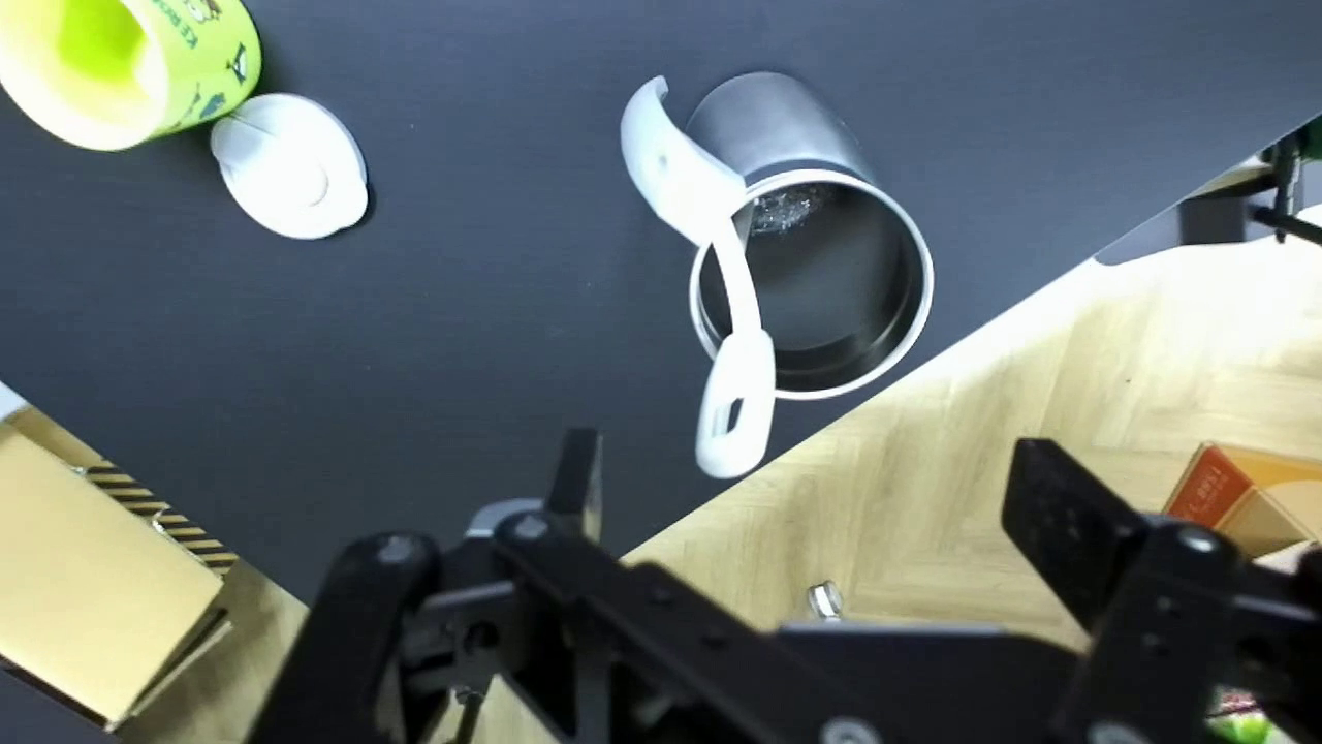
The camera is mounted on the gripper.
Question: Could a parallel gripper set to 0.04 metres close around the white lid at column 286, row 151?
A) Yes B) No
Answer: B

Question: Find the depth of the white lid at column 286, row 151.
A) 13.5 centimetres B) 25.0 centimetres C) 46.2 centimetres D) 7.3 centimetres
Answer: C

